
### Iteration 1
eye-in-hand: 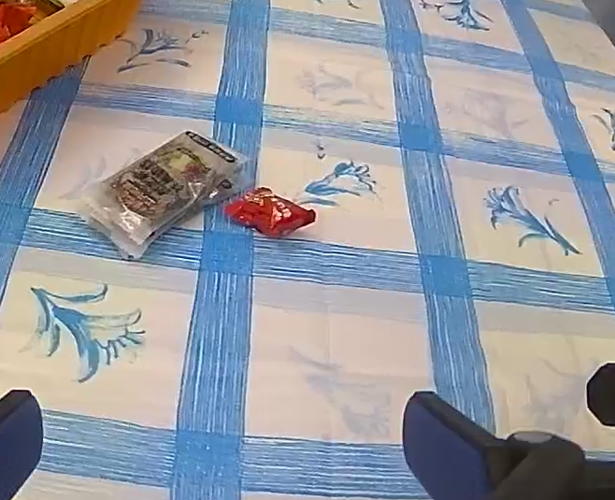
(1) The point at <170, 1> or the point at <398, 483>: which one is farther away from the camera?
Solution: the point at <170, 1>
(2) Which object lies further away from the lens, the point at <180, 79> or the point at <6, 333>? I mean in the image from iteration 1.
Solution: the point at <180, 79>

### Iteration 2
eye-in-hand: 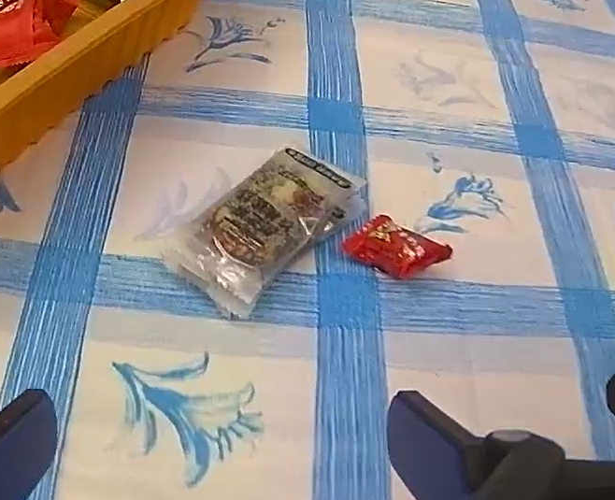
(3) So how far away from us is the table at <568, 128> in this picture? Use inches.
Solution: approximately 15.2 inches
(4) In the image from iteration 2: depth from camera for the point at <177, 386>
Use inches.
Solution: approximately 10.0 inches
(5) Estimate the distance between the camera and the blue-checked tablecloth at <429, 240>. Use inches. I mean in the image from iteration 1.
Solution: approximately 15.2 inches
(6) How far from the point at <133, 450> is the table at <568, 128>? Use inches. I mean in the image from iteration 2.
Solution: approximately 11.7 inches
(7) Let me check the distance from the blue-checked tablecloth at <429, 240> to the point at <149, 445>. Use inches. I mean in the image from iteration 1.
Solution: approximately 7.6 inches
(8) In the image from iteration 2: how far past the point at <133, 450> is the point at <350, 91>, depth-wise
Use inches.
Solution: approximately 5.4 inches
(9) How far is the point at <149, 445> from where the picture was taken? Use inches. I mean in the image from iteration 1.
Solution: approximately 10.9 inches
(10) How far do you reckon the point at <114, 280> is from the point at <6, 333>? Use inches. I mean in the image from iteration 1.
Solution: approximately 2.3 inches
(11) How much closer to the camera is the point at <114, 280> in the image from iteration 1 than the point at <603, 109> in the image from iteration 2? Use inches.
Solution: 3.0 inches
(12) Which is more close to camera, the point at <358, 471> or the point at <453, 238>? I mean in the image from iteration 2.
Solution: the point at <358, 471>
